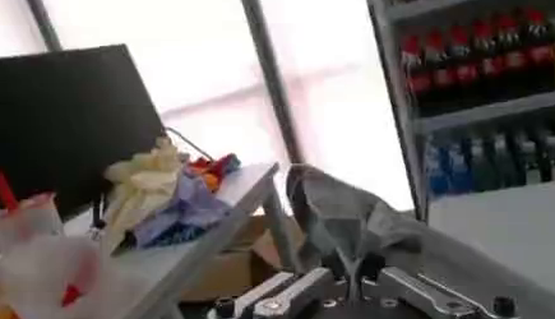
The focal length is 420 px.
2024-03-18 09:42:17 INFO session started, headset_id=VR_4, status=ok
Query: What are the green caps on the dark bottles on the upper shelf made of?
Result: The caps are red, not green.
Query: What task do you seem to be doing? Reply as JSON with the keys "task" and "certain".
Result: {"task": "handling cloth or similar soft material near a table with a pile of fabric", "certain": false}
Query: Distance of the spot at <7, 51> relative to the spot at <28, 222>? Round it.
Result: 247 cm
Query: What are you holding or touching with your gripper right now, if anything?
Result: I seem to be holding a piece of grey, see-through material between my jaws.
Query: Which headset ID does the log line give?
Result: The log line gives the headset ID as VR_4.
